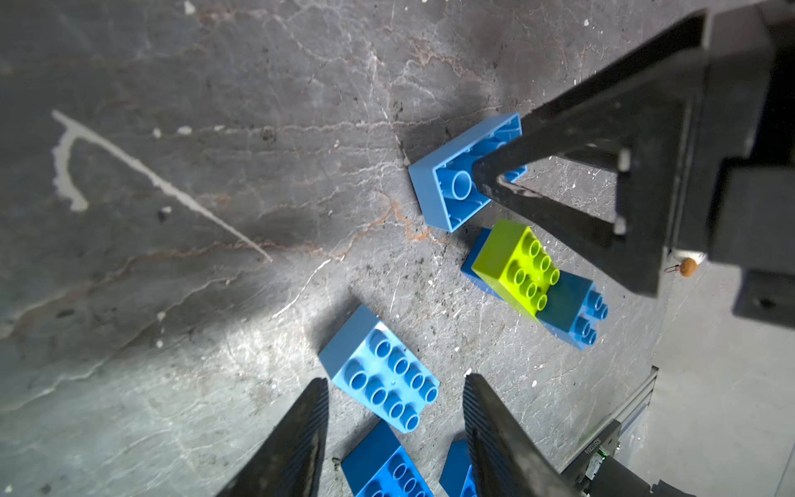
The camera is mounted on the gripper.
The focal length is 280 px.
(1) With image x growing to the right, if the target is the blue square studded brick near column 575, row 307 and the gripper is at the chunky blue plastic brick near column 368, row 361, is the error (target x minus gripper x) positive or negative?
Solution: positive
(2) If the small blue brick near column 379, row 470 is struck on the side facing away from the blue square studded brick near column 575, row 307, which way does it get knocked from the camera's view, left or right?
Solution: right
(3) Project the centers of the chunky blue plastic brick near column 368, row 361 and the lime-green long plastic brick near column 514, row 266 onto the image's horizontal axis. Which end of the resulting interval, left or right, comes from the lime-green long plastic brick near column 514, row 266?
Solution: right
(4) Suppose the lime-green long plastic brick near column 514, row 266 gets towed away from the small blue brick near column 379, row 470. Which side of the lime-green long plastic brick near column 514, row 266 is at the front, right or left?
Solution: right
